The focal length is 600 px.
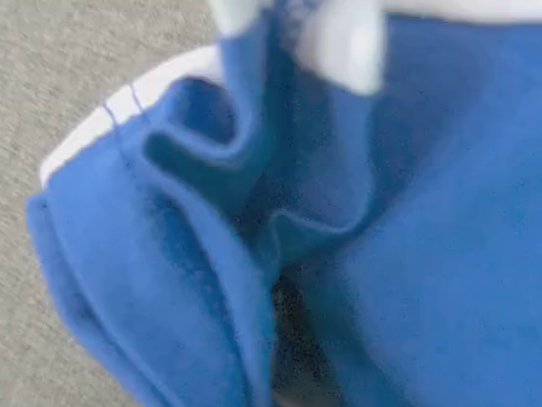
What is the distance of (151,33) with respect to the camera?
14.4cm

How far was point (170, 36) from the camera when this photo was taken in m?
0.141

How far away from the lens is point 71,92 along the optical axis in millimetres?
150

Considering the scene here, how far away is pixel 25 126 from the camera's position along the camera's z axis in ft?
0.506

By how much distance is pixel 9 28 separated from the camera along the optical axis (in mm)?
168
